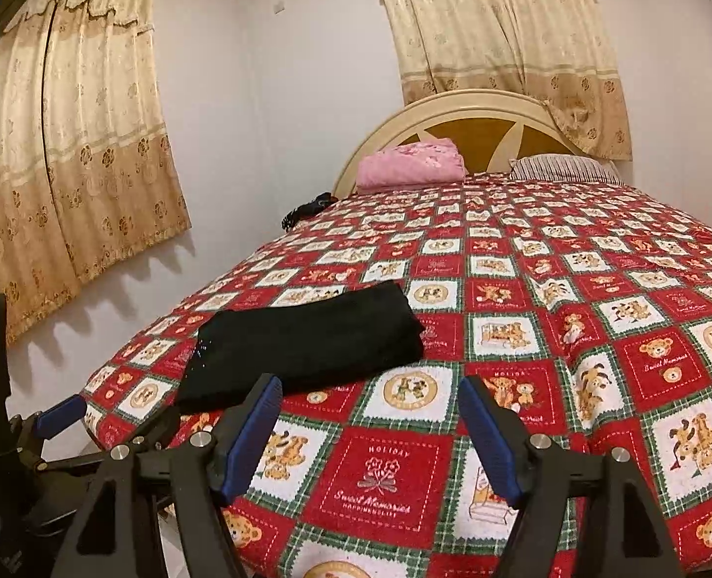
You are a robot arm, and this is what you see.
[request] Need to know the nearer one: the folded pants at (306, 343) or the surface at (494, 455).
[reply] The surface at (494, 455)
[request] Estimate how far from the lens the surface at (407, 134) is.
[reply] 1760 mm
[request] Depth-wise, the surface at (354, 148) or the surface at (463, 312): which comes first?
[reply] The surface at (463, 312)
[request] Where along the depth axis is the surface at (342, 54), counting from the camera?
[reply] 1668 mm
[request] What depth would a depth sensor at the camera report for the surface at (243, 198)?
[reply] 1949 mm
